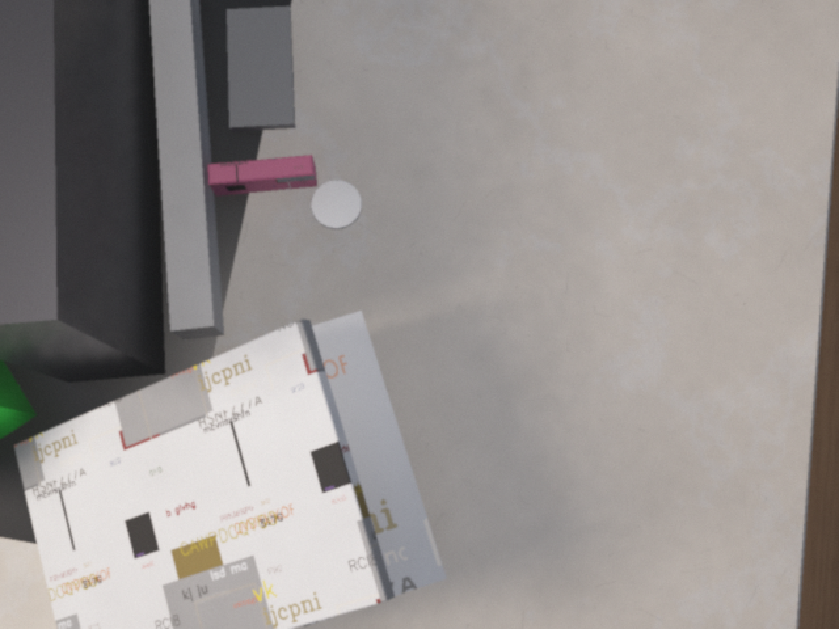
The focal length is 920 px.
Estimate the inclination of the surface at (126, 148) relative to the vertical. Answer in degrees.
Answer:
0 deg
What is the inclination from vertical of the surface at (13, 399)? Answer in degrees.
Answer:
0 deg
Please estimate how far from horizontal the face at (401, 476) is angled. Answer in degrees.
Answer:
0 deg
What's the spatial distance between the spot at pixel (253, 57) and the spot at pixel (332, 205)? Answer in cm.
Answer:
9 cm
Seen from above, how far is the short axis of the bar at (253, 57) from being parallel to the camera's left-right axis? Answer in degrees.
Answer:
5 deg
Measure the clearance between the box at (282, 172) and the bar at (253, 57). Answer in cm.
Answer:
2 cm
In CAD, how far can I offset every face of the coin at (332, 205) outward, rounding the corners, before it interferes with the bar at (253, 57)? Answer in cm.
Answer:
3 cm
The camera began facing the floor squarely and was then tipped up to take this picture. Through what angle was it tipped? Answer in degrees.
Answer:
11 deg
